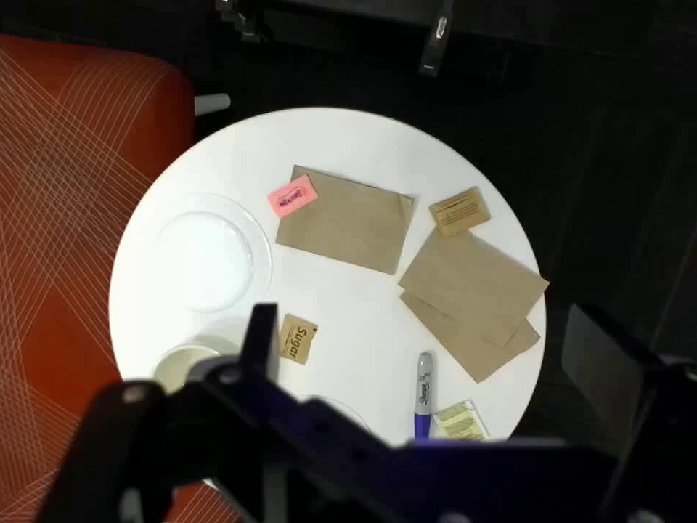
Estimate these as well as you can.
Work out how far the surface at x=186, y=277 is from the camera's viewpoint. Give it in cm.
Answer: Estimated at 72.3 centimetres.
Give the pixel coordinates of the round white table.
Answer: x=353, y=313
